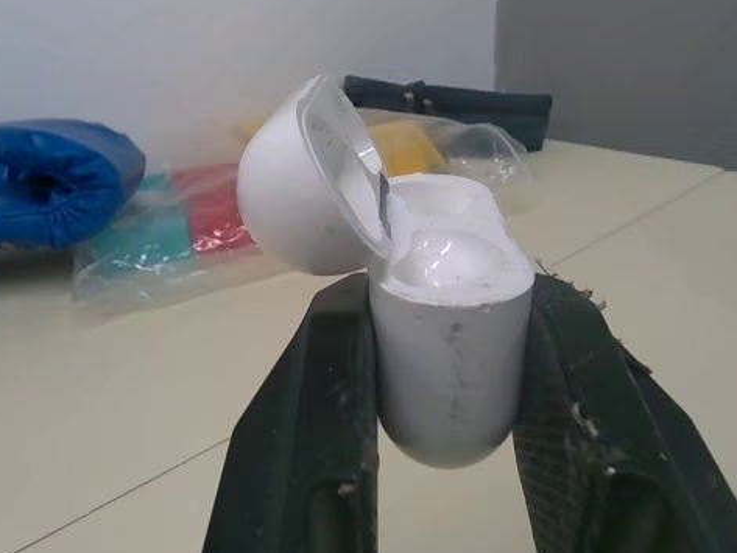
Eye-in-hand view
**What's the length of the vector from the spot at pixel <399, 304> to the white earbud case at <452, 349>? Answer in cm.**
It comes to 0.8 centimetres.

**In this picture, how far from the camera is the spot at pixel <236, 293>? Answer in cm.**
The camera is 42.4 centimetres from the spot at pixel <236, 293>.

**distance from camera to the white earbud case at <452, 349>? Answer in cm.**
7.1 centimetres.

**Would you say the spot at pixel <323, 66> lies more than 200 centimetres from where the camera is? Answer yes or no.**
no

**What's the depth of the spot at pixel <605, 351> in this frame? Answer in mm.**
Roughly 69 millimetres.

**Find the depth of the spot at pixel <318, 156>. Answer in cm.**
7.2 centimetres, roughly.

